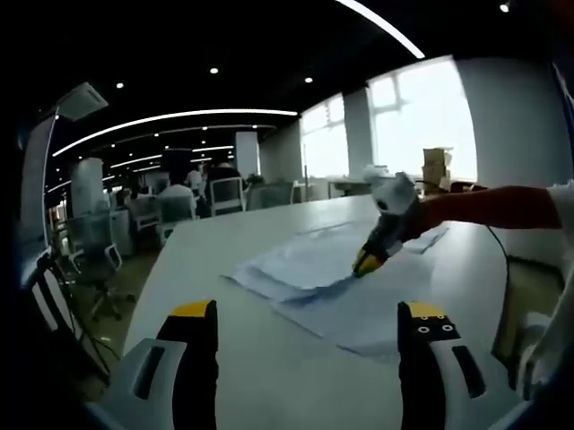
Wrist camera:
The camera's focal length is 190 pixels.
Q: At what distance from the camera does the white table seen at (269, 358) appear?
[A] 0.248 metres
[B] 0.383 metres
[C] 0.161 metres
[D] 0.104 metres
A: C
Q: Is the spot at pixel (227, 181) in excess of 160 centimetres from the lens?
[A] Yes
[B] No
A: A
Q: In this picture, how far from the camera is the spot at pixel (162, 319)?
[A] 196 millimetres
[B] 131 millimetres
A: A
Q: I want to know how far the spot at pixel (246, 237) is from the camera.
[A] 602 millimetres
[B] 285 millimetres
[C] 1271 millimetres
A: A
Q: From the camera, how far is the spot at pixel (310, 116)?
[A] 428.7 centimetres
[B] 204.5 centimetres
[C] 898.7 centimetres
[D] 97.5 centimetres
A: A
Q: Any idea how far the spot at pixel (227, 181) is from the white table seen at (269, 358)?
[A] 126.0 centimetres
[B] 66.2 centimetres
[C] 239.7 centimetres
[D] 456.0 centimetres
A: C
